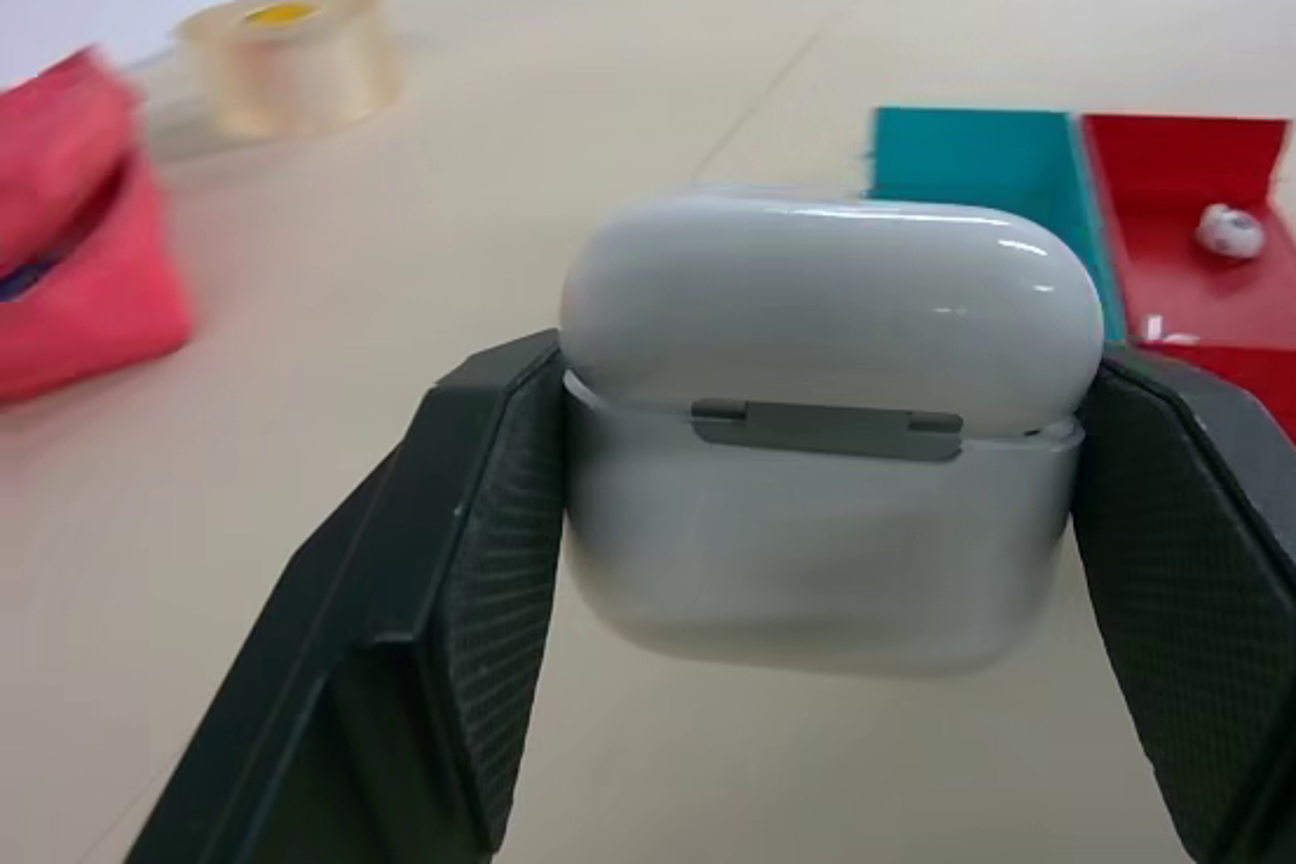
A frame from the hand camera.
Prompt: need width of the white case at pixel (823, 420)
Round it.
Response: Best guess: 2 in.

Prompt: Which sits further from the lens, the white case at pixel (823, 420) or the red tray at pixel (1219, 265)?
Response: The red tray is deeper.

